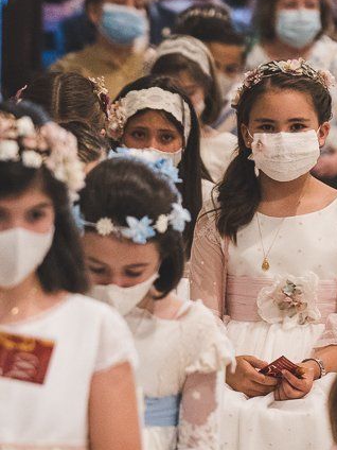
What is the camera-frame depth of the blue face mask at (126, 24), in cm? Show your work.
Edge pixels: (97, 24), (149, 24)
Physical size across the line of sight ≈ 22.6 cm
Size in the image = 149 − 97 = 52 px
Focal length ≈ 2510 px
Depth = focal length × physical size / size in the image = 2510 × 22.6 / 52 = 1090.9 cm
